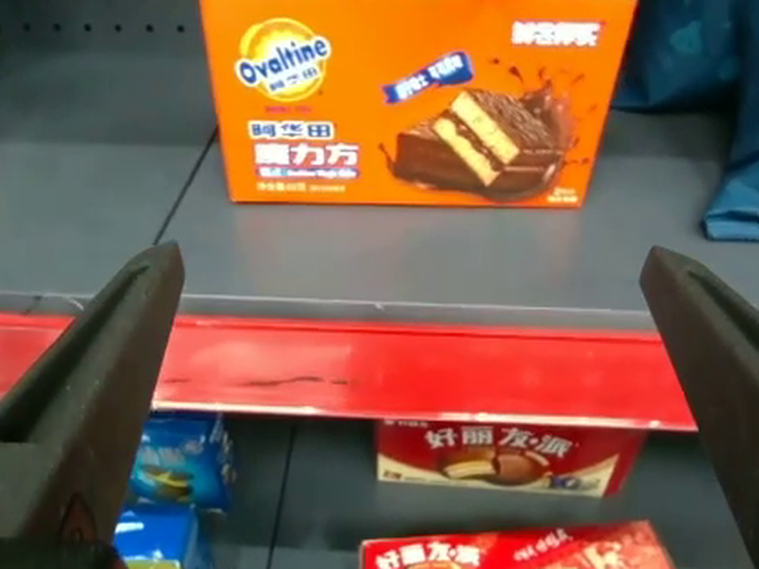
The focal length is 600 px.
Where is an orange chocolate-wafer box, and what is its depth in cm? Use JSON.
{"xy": [414, 86], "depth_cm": 27.4}
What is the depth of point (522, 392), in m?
0.258
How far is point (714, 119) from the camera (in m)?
0.390
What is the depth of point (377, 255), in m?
0.280
